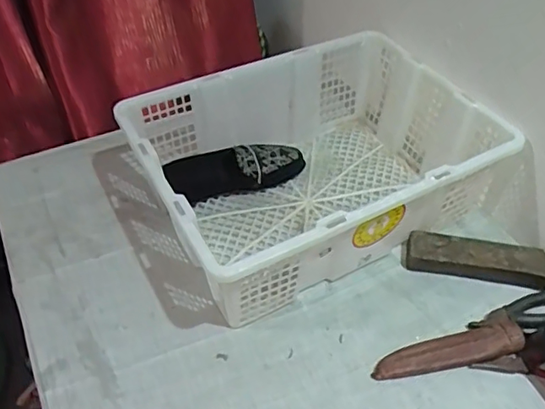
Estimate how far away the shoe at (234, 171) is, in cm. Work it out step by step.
Edge pixels: (170, 186), (302, 154)
True span across the view ~ 21.9 cm
Span in the image = sqrt((302 - 170)**2 + (186 - 154)**2) = 136 px
Focal length ~ 550 px
Distance = focal length * true span / span in the image = 550 * 21.9 / 136 = 88.6 cm
